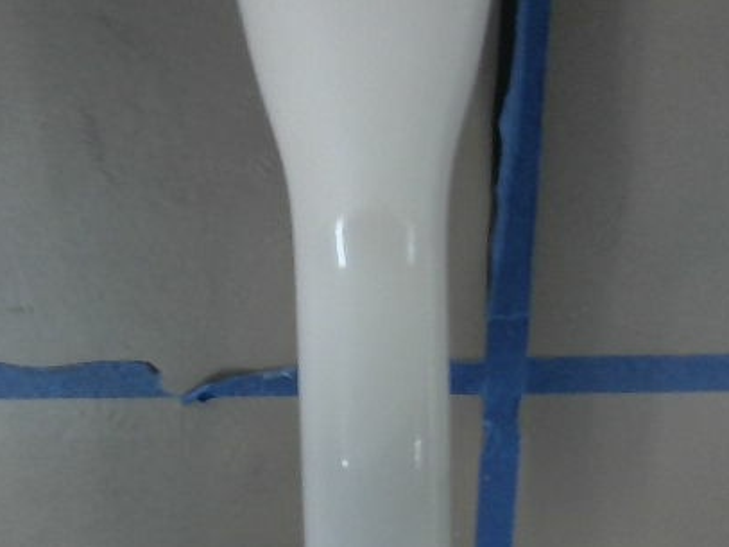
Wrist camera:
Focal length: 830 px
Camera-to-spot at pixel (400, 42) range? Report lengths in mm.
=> Around 125mm.
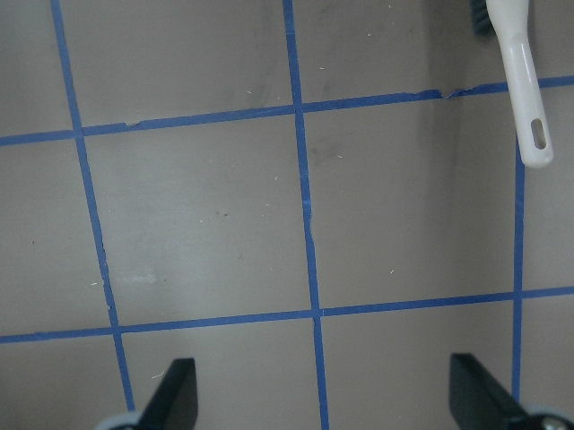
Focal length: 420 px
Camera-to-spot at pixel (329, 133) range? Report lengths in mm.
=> Around 453mm.
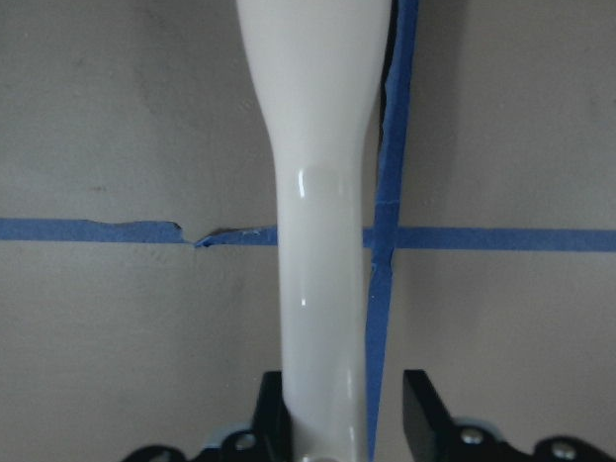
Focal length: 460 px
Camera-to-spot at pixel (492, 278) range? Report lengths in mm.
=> Around 195mm.
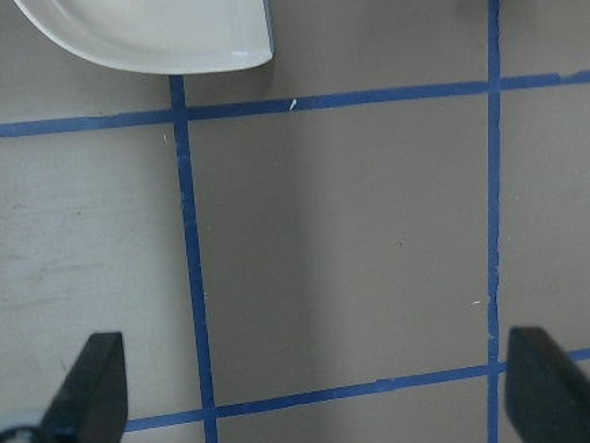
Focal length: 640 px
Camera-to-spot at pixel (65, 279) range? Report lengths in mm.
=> Around 457mm.
